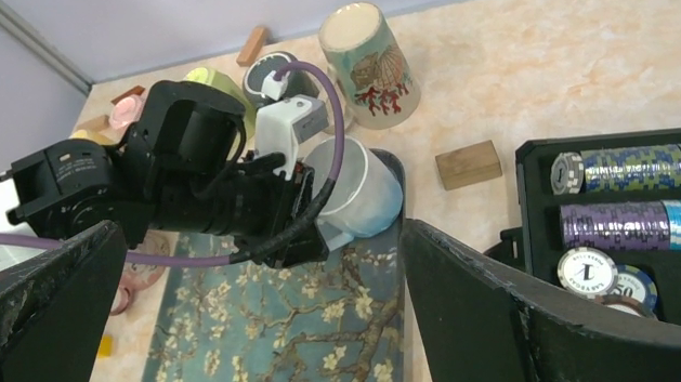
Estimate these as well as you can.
**If rows were numbered upward starting from the bottom edge, which of the teal shell-patterned mug or the white cup would be in a higher-numbered row?**
the teal shell-patterned mug

**If this photo were flipped upside down, would the white cup appear above the teal shell-patterned mug?**
yes

